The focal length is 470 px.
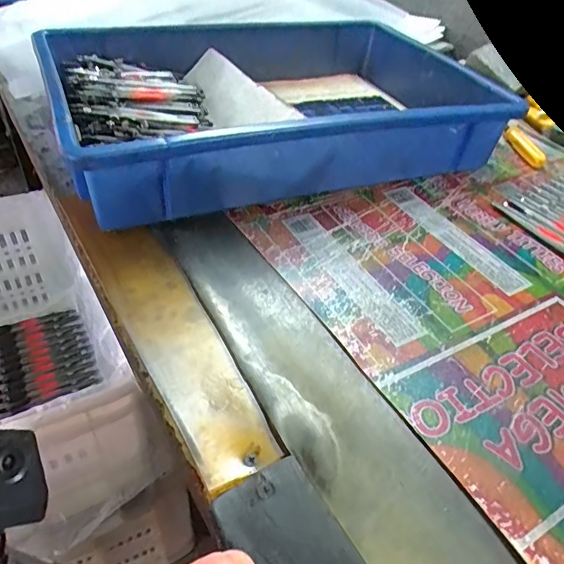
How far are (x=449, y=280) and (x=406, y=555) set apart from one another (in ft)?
0.678

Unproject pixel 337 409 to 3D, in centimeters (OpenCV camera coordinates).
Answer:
(3.2, 7.3, 27.1)

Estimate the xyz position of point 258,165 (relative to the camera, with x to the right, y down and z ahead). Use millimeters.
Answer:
(-19, -93, 378)

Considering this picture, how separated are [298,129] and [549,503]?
29.1 cm

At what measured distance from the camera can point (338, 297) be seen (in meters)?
0.342

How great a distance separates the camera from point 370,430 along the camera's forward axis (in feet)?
0.874

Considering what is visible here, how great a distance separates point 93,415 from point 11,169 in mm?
1305

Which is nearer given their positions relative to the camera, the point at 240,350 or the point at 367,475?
the point at 367,475

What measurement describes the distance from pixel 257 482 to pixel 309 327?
11.5 centimetres

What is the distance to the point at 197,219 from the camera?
39.3cm

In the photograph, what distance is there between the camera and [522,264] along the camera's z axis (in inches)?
15.36

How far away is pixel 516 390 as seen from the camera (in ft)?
0.968

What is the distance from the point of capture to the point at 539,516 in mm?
238

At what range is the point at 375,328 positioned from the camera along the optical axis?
0.322 m

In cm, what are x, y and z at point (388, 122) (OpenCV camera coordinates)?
(9.3, -13.9, 41.2)

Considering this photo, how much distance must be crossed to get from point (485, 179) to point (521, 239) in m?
0.103

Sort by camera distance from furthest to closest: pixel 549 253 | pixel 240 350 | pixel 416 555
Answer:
1. pixel 549 253
2. pixel 240 350
3. pixel 416 555

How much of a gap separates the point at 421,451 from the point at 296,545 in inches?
3.49

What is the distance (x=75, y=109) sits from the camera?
0.403 meters

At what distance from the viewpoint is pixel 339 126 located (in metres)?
0.389

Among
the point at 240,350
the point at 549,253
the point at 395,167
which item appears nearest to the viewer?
the point at 240,350

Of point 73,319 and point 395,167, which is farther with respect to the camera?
point 73,319

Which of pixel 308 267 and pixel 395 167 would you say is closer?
pixel 308 267
